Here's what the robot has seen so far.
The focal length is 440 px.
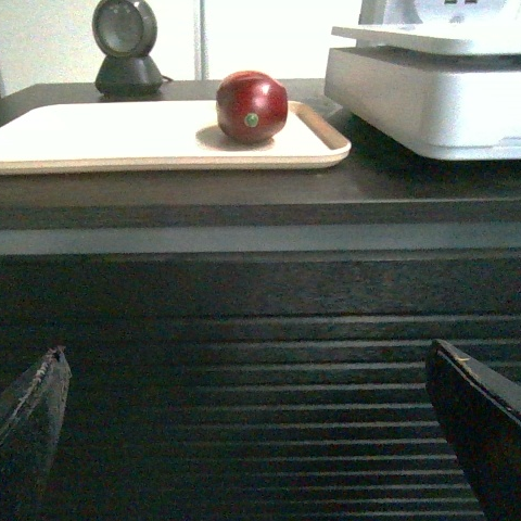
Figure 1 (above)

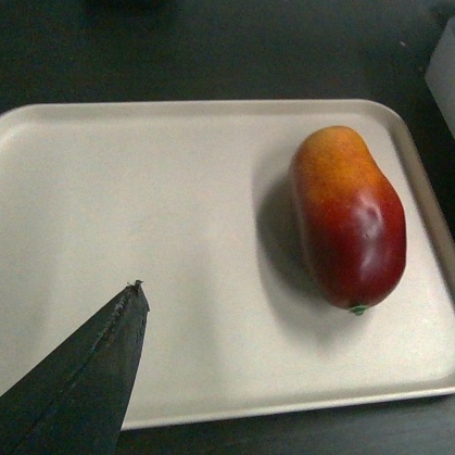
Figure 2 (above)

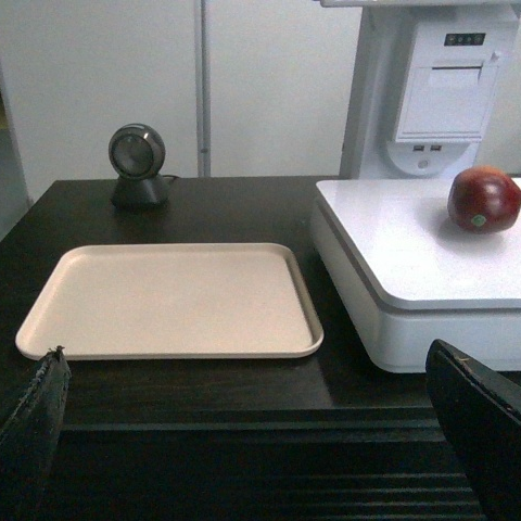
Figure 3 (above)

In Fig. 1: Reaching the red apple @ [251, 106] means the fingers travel 2.9 cm right, 0.4 cm up and 29.1 cm forward.
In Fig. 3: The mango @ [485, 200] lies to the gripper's right.
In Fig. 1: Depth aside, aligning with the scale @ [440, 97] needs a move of 14.1 cm right and 2.4 cm up.
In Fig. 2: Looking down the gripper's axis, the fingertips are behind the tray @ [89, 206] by 16.4 cm.
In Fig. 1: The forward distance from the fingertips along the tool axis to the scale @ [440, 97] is 21.7 cm.
